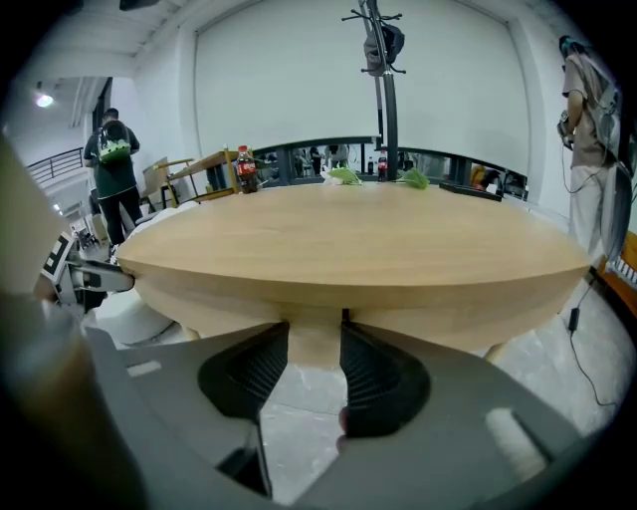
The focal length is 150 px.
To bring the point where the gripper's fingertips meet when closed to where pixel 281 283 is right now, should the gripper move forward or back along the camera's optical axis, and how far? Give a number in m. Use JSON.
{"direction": "back", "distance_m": 0.043}

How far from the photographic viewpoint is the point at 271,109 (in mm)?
939

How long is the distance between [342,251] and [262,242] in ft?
0.178

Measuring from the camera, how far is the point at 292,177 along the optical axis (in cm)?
133.2

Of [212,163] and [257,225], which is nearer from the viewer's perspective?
[257,225]

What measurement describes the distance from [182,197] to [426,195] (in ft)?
5.855

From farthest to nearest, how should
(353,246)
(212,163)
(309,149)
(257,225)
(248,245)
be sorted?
1. (309,149)
2. (212,163)
3. (257,225)
4. (248,245)
5. (353,246)

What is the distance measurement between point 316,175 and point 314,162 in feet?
0.403

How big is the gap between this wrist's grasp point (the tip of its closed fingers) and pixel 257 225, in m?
0.090

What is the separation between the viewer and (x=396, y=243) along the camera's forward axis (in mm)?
82

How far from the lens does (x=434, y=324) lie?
8.0cm

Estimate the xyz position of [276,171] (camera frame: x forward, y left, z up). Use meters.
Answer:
(1.340, 0.374, 0.711)

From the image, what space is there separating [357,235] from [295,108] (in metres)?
1.353

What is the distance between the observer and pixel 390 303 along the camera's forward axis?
61mm

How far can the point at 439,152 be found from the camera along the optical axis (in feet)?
2.945

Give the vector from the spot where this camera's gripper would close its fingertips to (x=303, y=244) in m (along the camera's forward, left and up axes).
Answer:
(-0.014, 0.001, 0.054)

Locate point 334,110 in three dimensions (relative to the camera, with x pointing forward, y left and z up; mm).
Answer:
(888, -147, 1008)

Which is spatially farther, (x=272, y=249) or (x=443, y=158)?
(x=443, y=158)

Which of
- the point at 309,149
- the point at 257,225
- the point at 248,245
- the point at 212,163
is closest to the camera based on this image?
the point at 248,245

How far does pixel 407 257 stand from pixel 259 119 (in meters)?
1.494

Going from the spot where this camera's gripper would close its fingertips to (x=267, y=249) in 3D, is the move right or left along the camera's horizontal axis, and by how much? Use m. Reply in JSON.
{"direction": "left", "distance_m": 0.022}

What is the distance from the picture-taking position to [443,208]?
0.145m

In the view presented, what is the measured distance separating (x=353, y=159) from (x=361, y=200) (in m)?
1.341

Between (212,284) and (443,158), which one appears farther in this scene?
(443,158)

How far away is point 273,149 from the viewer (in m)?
1.157

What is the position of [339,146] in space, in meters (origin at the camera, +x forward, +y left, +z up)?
(1.186, -0.220, 0.875)

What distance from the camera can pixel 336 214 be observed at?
0.481 feet
